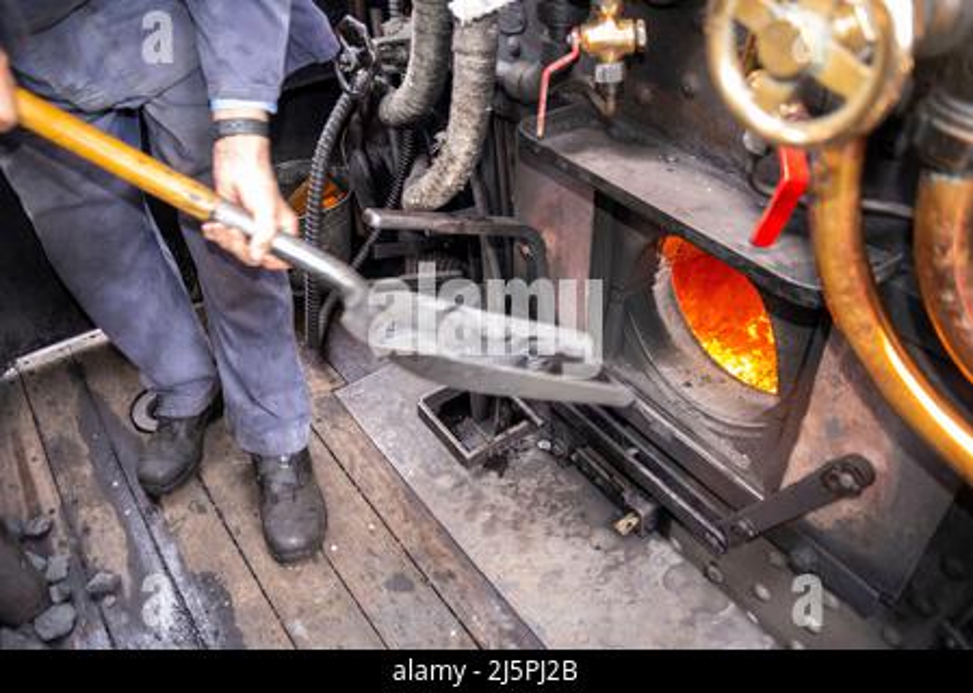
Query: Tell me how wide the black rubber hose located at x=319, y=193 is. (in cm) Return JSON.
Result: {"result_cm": 3.3}
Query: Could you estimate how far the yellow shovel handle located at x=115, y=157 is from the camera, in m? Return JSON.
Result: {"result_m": 1.713}
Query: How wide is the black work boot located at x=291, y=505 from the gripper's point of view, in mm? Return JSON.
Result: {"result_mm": 126}
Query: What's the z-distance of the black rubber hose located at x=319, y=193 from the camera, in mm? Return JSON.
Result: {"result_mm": 2400}
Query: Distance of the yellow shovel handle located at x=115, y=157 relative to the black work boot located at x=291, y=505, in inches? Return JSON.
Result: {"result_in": 31.7}
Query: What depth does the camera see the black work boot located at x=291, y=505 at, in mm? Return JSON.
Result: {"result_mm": 2209}
